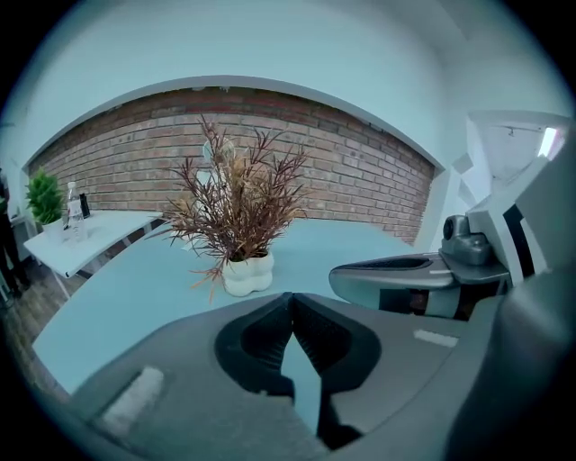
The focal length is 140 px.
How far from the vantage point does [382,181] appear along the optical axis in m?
0.829

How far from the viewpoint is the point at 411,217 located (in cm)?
103.0

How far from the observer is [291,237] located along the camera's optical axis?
1.667 feet

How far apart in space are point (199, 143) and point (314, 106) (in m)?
0.635

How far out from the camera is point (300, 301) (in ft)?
0.301

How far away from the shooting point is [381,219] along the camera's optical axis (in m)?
0.939

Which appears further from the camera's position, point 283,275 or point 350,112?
point 350,112

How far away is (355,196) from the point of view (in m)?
0.824

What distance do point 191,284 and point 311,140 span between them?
792 mm

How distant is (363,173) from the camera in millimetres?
780

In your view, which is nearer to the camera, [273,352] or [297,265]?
[273,352]

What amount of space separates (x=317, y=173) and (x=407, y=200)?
35.41 inches

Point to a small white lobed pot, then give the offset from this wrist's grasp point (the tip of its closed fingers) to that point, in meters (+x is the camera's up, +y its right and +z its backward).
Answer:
[247,273], offset (-0.021, -0.075, -0.103)

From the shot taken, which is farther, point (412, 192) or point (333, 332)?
point (412, 192)

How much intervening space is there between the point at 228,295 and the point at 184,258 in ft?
0.575

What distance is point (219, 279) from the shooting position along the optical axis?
255mm

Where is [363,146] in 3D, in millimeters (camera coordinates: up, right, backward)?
(518, 467, -716)

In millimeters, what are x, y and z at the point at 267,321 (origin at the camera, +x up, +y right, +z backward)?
(-56, -13, -71)
